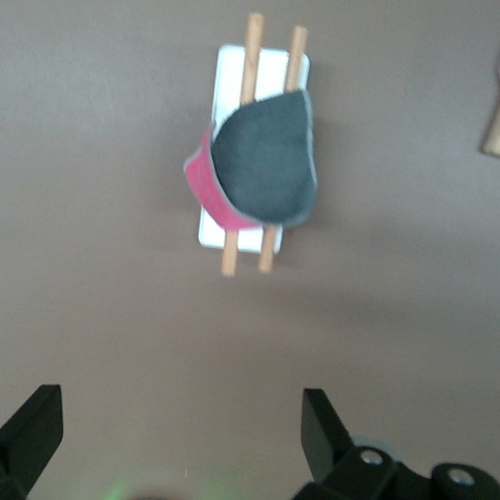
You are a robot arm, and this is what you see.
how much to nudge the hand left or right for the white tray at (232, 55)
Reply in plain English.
For the white tray: 3.7 cm right.
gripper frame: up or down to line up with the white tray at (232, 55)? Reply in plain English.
The gripper should go up.
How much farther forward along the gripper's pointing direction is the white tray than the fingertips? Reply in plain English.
33.9 cm more.
